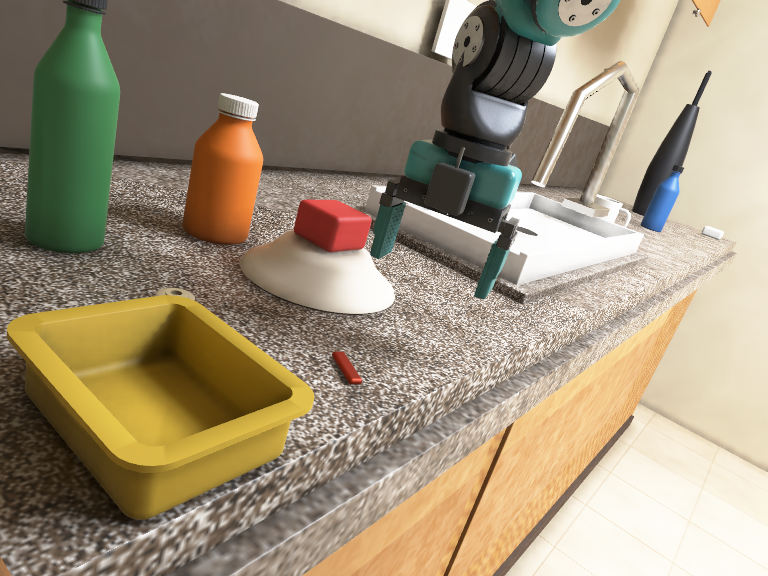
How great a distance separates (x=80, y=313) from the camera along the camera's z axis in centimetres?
34.3

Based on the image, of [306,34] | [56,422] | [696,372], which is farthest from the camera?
[696,372]

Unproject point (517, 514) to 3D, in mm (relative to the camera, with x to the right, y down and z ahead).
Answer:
(313, 531, 1314)

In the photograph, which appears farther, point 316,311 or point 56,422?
point 316,311

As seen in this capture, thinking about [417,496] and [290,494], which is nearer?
[290,494]

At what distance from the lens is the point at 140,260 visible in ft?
1.787

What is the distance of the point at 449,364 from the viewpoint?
0.524 metres

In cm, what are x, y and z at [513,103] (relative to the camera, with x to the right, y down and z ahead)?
(10.9, -15.5, 47.2)

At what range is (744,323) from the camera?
2.543 meters

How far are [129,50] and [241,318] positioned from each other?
1.690 feet

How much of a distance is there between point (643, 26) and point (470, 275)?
213.2 centimetres

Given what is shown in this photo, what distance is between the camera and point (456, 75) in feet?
1.494

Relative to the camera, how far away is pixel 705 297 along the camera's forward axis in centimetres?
262.5

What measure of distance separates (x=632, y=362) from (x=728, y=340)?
1.188 m

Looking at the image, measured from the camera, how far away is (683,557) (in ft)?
6.029

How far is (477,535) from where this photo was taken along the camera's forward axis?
1066 mm

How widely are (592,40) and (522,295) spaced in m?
1.671

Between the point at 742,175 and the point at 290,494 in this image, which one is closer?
the point at 290,494

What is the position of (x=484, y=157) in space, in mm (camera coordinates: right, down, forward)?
(83, -107, 462)

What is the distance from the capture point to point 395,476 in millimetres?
427

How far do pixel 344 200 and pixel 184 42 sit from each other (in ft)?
1.177

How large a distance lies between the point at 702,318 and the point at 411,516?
2.435 meters

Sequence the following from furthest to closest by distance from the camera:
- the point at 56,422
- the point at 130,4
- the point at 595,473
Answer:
1. the point at 595,473
2. the point at 130,4
3. the point at 56,422
